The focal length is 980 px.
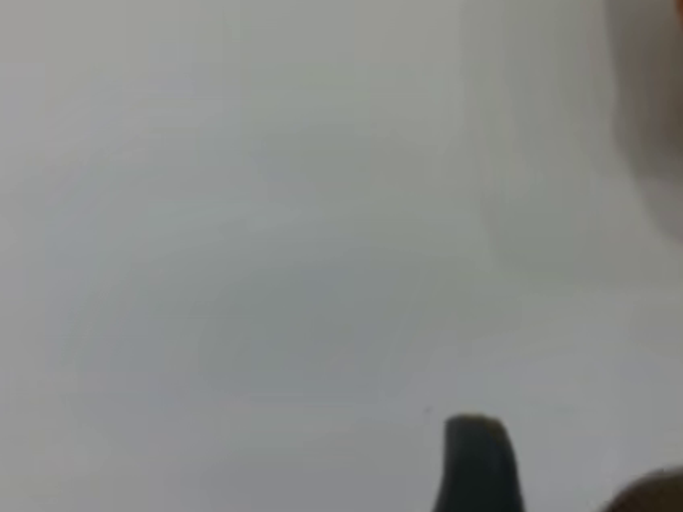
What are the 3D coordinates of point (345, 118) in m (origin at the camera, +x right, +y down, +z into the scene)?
(0.002, -0.077, 0.548)

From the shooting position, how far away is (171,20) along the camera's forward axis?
1.915 feet

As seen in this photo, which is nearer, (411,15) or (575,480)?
(575,480)

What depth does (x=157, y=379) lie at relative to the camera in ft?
1.598

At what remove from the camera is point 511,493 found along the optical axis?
0.347 feet

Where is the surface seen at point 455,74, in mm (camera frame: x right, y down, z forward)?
(64, -103, 556)

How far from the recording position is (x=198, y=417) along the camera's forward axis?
477 millimetres

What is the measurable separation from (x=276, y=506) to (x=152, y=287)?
13.1 centimetres

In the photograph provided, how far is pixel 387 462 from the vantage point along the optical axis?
459 millimetres

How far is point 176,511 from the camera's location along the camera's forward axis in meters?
0.457

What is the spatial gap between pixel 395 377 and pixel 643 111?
204 mm

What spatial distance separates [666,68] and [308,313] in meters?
0.244

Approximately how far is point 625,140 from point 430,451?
202 millimetres

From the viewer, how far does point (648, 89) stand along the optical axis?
1.780 feet

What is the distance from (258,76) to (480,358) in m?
0.209

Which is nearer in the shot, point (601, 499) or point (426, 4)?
point (601, 499)

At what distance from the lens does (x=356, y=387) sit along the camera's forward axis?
478 millimetres

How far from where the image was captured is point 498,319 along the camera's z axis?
0.488m

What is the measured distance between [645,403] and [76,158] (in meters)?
0.324

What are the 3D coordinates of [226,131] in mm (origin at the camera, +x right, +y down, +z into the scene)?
(-64, -69, 549)

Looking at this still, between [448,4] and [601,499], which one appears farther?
[448,4]
